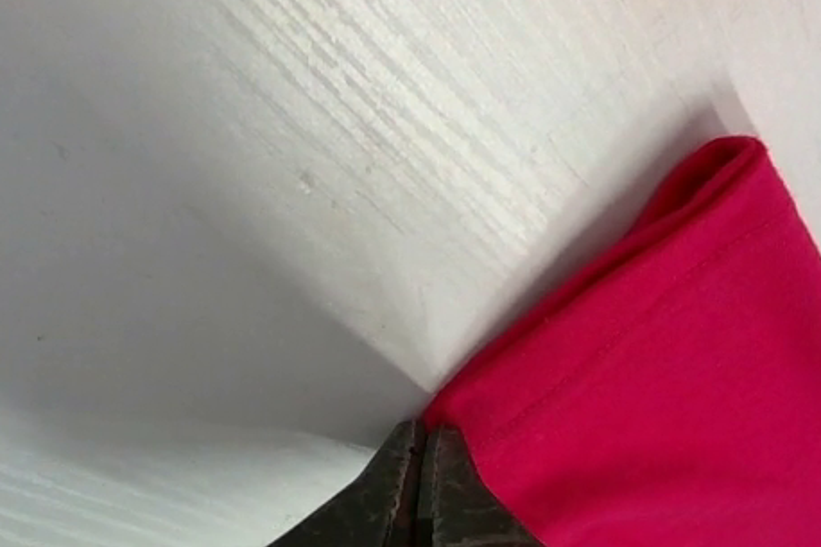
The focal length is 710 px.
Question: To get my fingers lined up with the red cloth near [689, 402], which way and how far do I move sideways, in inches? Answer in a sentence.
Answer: Seen from the wrist camera, the red cloth near [689, 402] is offset from the fingertips by 2.6 inches to the right.

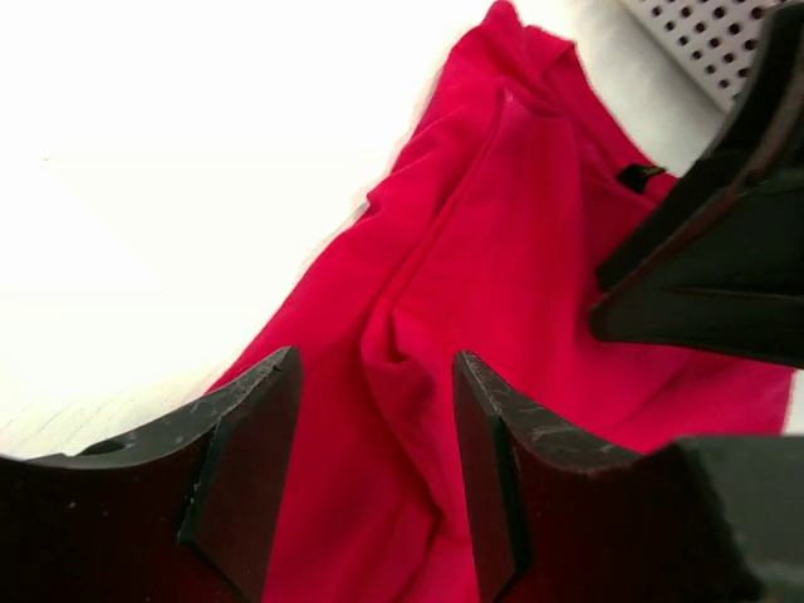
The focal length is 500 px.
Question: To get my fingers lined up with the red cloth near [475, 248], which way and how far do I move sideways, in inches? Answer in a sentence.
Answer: Seen from the wrist camera, the red cloth near [475, 248] is offset from the fingertips by 1.6 inches to the right.

